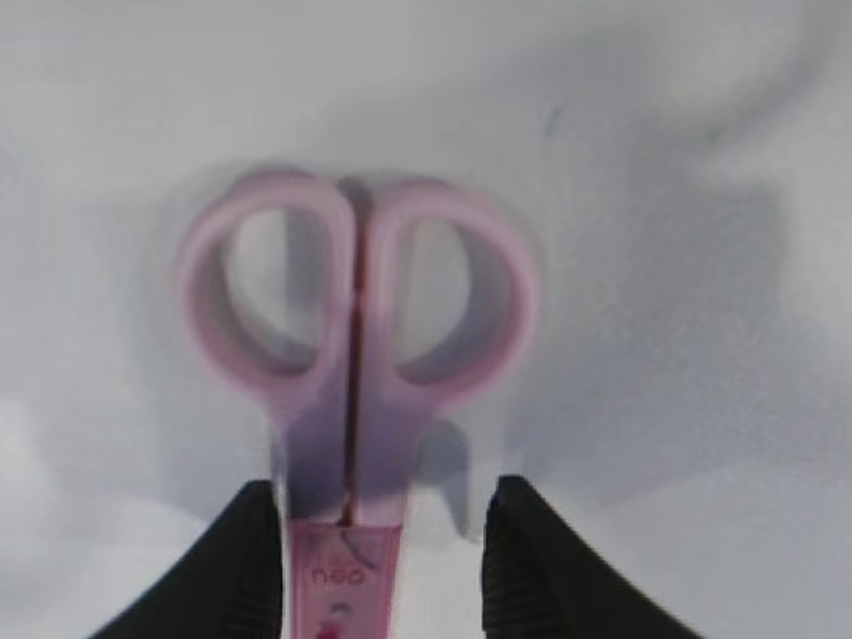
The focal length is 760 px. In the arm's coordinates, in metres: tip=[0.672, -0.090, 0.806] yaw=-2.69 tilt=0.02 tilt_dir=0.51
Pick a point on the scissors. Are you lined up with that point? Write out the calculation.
Scissors: pixel (352, 357)
Spot straight below the gripper: (378, 495)
Error right in the picture ≈ -0.004 m
Error up in the picture ≈ 0.022 m
Picture right, in the arm's axes = (cos(yaw), sin(yaw)) = (cos(-2.69), sin(-2.69)) = (-0.900, -0.436)
Picture up, in the arm's axes = (-sin(yaw), cos(yaw)) = (0.436, -0.900)
Move = error right * picture right + error up * picture up = -0.004 * (-0.900, -0.436) + 0.022 * (0.436, -0.900) = (0.013, -0.018) m
New position = tip + move = (0.672, -0.090) + (0.013, -0.018) = (0.685, -0.108) m
Distance to move = sqrt(0.013^2 + (-0.018)^2) = 0.022 m
Lined up (within 0.02 m)? 0.022 >= 0.02, so no
